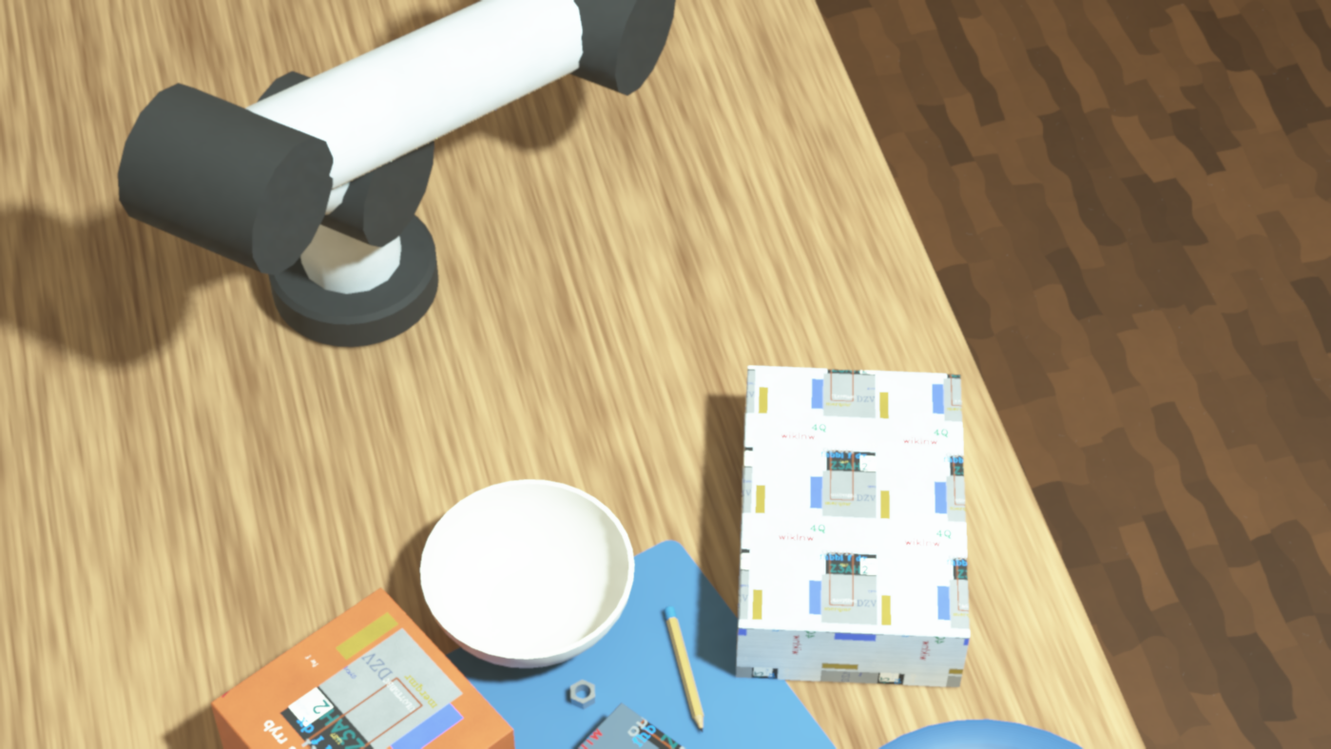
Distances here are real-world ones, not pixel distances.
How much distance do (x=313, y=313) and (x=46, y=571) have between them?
0.27 meters

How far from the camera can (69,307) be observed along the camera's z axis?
181.5cm

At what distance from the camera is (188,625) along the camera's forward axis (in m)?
1.64

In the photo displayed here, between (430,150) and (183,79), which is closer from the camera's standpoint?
(430,150)

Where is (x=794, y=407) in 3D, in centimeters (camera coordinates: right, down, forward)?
(9.0, 2.3, 167.7)

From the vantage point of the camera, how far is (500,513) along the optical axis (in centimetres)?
166.5

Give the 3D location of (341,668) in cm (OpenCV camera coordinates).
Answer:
(-20.7, 18.8, 153.8)

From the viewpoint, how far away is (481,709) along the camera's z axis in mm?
1520

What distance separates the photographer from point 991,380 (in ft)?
8.89

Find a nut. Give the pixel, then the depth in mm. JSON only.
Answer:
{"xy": [583, 687], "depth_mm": 1608}

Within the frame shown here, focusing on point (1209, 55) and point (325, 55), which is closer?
point (325, 55)

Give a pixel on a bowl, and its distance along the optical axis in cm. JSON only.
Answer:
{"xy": [527, 572], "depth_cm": 166.4}

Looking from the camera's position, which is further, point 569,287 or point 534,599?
point 569,287

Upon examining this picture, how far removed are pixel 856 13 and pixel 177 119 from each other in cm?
165.0

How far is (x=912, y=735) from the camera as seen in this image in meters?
1.57

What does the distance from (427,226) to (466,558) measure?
32.4 centimetres

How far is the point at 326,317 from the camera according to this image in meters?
1.77

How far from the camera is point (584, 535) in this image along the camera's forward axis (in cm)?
166.2

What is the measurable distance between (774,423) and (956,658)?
0.21 meters
